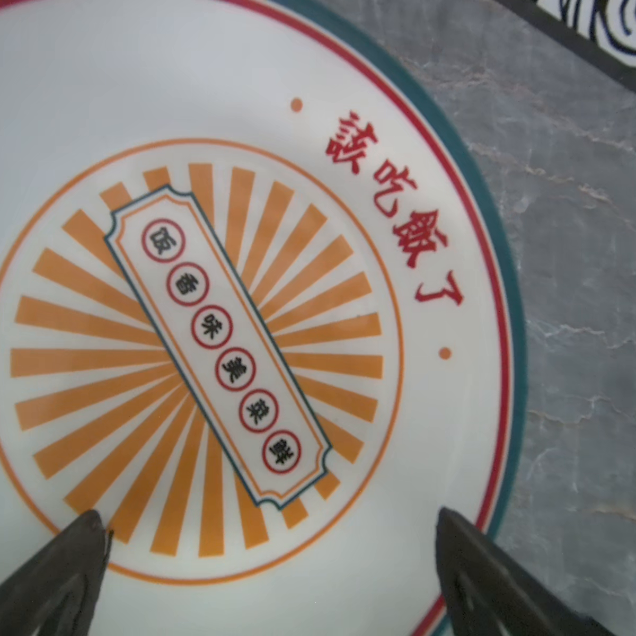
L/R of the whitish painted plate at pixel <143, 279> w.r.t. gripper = Left.
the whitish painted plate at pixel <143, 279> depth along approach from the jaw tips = 40 millimeters.
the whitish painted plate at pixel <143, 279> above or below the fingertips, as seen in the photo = Above.
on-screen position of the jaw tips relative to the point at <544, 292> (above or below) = Below.
